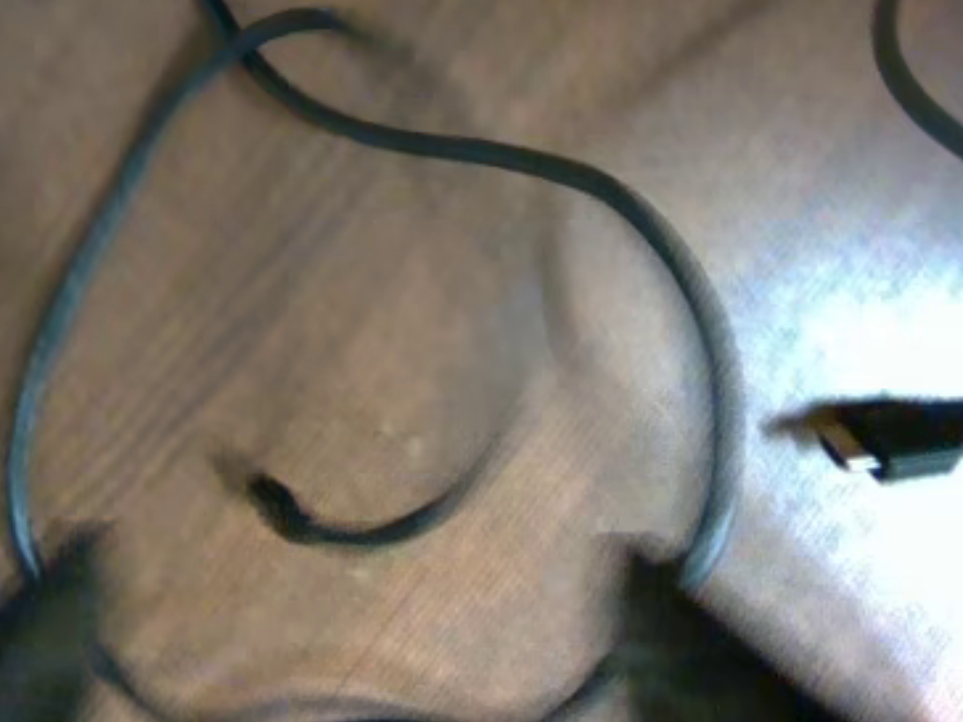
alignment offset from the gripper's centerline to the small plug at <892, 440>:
144mm right / 69mm down.
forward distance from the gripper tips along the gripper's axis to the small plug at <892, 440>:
123mm.
